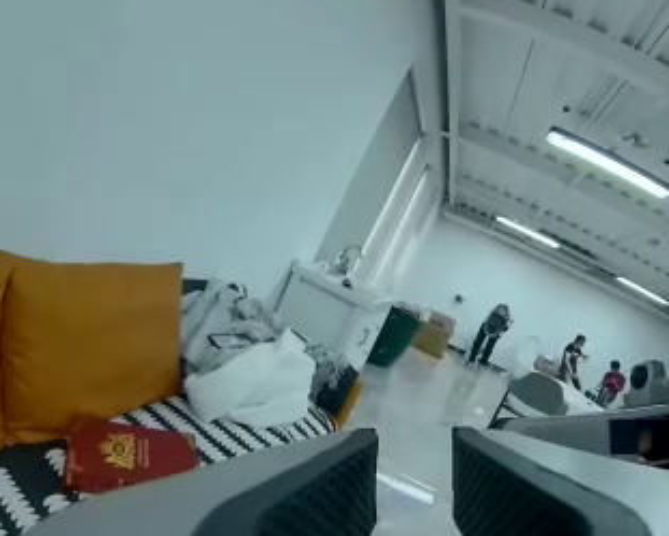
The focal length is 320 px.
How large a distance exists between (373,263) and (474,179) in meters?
2.364

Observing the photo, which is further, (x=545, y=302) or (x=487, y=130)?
(x=545, y=302)

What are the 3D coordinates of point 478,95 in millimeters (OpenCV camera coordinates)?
(1352, -1735, 2776)

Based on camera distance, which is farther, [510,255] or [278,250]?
[510,255]

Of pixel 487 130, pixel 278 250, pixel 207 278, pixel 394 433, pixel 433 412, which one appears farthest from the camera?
pixel 487 130

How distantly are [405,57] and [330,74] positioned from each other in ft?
2.956

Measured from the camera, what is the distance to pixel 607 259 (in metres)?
3.845

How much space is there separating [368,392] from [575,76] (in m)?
2.981

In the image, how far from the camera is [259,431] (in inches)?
36.36

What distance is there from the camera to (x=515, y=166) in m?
3.687

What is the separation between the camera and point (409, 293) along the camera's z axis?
5097 millimetres

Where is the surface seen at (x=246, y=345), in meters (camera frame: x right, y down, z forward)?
(-0.302, 0.258, 1.097)

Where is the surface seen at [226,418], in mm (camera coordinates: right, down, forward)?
(-329, 436, 914)

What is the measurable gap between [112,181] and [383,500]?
1.574m

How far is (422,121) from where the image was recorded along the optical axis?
3.185 meters

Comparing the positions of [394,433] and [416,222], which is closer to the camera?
[394,433]

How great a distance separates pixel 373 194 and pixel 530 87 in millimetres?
1722

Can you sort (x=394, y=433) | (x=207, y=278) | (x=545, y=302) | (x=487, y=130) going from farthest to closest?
(x=545, y=302) > (x=487, y=130) > (x=394, y=433) > (x=207, y=278)

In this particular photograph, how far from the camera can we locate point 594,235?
3.994 m

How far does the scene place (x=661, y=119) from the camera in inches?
59.83

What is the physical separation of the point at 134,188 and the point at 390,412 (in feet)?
7.127

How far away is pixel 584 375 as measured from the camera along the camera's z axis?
3944 mm

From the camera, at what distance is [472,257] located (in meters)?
4.815
